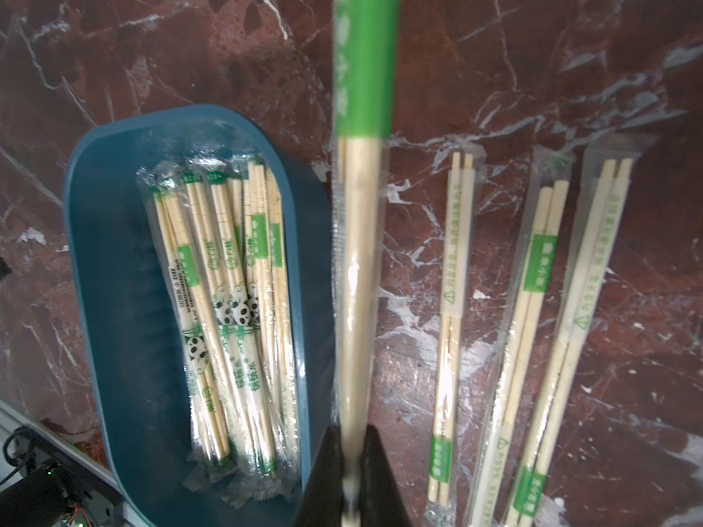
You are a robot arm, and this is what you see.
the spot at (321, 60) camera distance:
17.8 centimetres
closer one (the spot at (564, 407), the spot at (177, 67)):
The spot at (564, 407)
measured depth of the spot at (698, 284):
13.4 centimetres
